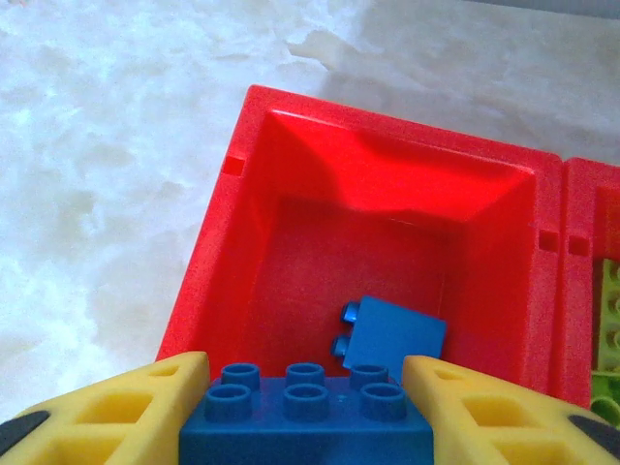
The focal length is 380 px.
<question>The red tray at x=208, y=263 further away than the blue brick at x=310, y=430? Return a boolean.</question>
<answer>True</answer>
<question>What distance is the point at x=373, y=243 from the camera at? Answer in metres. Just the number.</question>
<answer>0.206</answer>
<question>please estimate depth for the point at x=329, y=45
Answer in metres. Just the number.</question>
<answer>0.246</answer>
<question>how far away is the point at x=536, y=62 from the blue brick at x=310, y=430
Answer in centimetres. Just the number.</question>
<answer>27.7</answer>
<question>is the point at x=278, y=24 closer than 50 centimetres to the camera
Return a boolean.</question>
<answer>True</answer>
